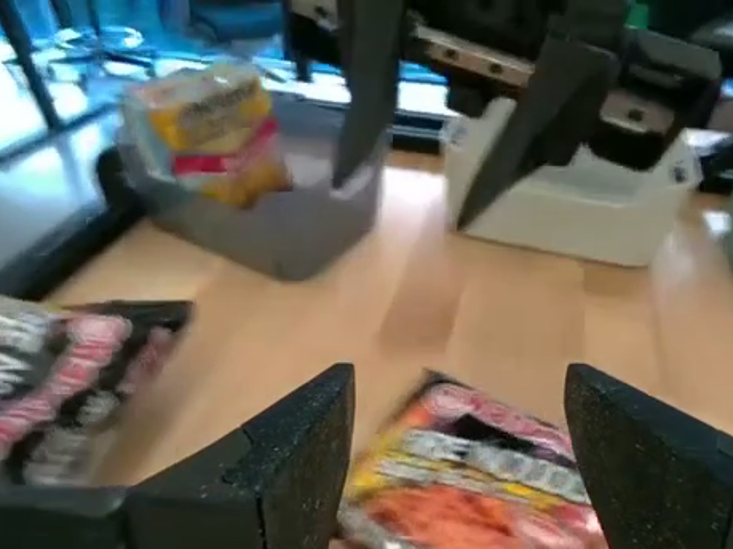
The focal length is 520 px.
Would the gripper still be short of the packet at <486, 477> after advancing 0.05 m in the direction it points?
Yes.
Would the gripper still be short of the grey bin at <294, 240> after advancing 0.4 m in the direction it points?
No.
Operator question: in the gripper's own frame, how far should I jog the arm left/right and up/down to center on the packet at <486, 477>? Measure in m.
Right 0.025 m; down 0.109 m.
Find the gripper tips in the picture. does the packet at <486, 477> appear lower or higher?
Lower.
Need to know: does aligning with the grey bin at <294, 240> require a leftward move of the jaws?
Yes.
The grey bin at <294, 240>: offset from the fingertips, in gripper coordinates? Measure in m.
Left 0.097 m; down 0.040 m; forward 0.279 m.
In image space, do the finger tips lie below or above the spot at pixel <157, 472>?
Above.
